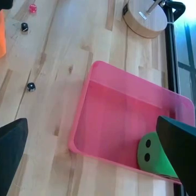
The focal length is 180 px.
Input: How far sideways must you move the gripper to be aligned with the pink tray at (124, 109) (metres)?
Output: Probably 0.094 m to the right.
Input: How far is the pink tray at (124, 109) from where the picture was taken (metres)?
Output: About 0.421 m from the camera.
